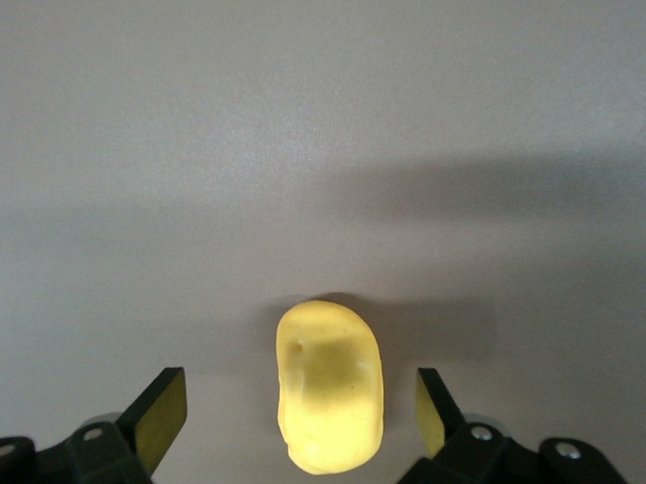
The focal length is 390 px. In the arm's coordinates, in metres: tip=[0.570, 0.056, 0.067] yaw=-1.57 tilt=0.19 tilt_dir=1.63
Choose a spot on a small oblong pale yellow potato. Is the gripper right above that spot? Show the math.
Small oblong pale yellow potato: pixel (330, 403)
Spot straight below the gripper: (313, 371)
Offset right in the image ~ 0.008 m
Offset up in the image ~ -0.015 m
Image right, in the arm's axes = (cos(yaw), sin(yaw)) = (cos(-1.57), sin(-1.57)) = (0.001, -1.000)
Image up, in the arm's axes = (-sin(yaw), cos(yaw)) = (1.000, 0.001)
Move = offset right * image right + offset up * image up = 0.008 * (0.001, -1.000) + (-0.015) * (1.000, 0.001) = (-0.015, -0.008) m
Target = tip + move = (0.570, 0.056) + (-0.015, -0.008) = (0.555, 0.048) m
Length of the move = sqrt((-0.015)**2 + (-0.008)**2) = 0.017 m
Lined up (within 0.02 m)? 0.017 < 0.02, so yes
